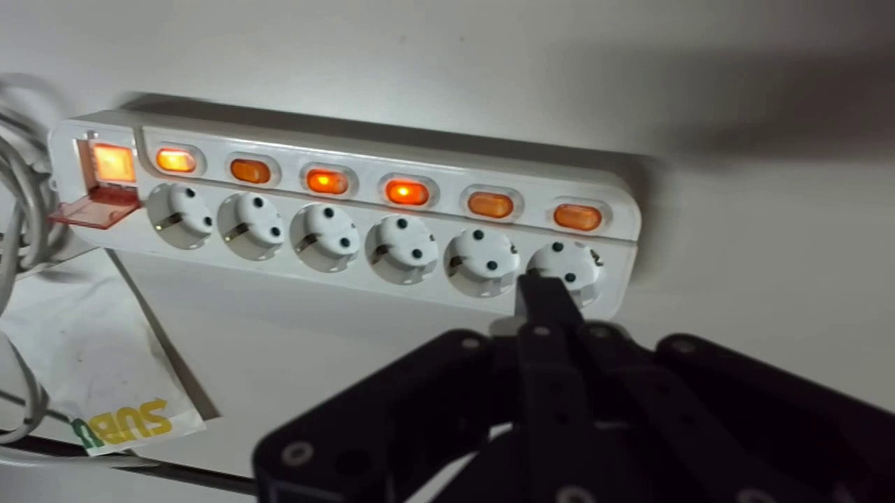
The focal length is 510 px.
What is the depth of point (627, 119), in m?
0.254
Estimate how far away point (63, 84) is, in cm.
29.9
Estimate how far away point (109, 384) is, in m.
0.386
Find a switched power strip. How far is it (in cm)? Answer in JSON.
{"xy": [374, 217], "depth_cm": 26.1}
